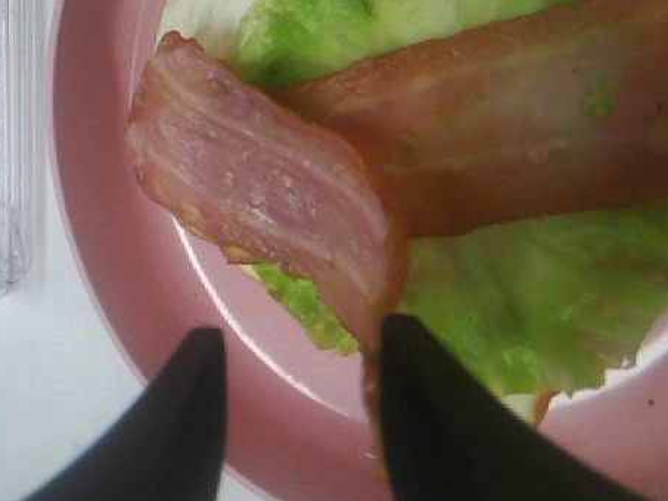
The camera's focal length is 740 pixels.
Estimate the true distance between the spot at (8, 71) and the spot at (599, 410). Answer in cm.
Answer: 22.1 centimeters
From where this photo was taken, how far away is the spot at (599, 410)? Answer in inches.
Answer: 7.5 inches
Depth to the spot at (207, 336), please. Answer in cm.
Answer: 11.3 centimeters
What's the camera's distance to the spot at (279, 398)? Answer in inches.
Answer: 8.8 inches
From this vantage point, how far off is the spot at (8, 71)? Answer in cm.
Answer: 25.8 centimeters
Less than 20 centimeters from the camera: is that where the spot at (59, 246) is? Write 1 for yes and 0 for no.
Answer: 0
